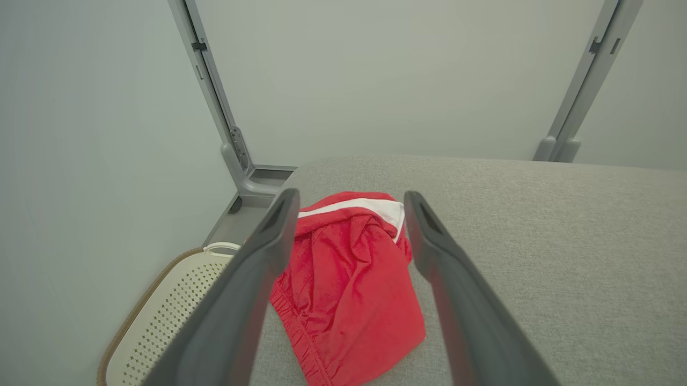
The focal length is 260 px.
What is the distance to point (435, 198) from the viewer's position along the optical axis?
1.222ft

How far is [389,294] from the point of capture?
24.1 cm

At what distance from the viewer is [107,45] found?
42.1cm

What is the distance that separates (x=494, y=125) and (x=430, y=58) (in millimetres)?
273

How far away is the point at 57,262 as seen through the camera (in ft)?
1.19

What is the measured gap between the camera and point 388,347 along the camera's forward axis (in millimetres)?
217

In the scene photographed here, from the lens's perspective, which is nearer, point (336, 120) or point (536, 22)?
point (536, 22)

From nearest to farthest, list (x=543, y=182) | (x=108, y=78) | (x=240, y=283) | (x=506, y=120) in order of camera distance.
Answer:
(x=240, y=283)
(x=543, y=182)
(x=108, y=78)
(x=506, y=120)

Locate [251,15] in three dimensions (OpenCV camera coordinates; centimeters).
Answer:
(-23.3, -43.3, 65.8)

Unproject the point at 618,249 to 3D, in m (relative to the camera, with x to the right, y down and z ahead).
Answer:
(0.315, 0.074, 0.284)

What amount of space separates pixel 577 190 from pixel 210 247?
698mm

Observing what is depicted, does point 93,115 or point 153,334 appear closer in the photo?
point 93,115

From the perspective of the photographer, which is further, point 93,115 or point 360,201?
point 93,115

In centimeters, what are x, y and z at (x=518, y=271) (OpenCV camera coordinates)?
(18.7, 9.3, 27.6)

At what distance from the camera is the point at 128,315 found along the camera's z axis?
1.560 feet

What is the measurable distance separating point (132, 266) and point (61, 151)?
238 mm

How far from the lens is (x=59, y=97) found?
35.8cm

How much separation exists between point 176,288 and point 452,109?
2.667ft

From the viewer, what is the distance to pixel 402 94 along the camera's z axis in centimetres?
72.6

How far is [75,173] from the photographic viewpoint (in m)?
0.39

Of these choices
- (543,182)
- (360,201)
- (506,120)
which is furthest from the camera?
(506,120)

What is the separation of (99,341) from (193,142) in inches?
17.26

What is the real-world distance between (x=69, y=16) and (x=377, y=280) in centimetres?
56.9
